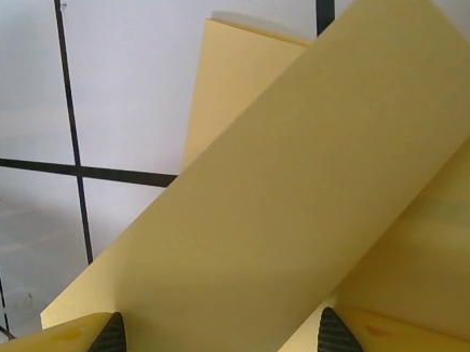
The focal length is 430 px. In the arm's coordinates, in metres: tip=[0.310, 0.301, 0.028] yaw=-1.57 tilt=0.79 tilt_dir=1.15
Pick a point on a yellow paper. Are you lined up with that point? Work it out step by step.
Yellow paper: pixel (265, 221)
Where the gripper would land, going straight down: (223, 332)
Gap right in the image ≈ 0.014 m
Gap up in the image ≈ 0.028 m
Image right, in the arm's axes = (cos(yaw), sin(yaw)) = (cos(-1.57), sin(-1.57)) = (0.001, -1.000)
Image up, in the arm's axes = (-sin(yaw), cos(yaw)) = (1.000, 0.001)
Move = gap right × image right + gap up × image up = 0.014 × (0.001, -1.000) + 0.028 × (1.000, 0.001) = (0.028, -0.014) m
Target = tip + move = (0.310, 0.301) + (0.028, -0.014) = (0.338, 0.287) m
Distance to move = √(0.028² + (-0.014)²) = 0.031 m
Lined up (within 0.02 m)? 0.031 ≥ 0.02, so no
